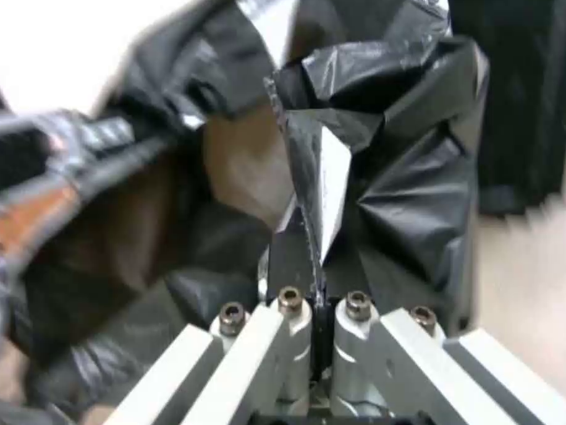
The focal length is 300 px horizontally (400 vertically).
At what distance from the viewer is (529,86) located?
31.7cm

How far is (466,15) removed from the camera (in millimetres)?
319

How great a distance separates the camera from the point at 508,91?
329mm

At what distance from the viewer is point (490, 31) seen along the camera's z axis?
31.5cm

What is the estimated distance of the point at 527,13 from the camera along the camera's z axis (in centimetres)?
29.4

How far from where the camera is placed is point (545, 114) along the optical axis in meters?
0.320

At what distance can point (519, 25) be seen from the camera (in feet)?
0.986

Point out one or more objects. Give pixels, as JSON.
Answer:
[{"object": "film", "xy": [409, 190]}]
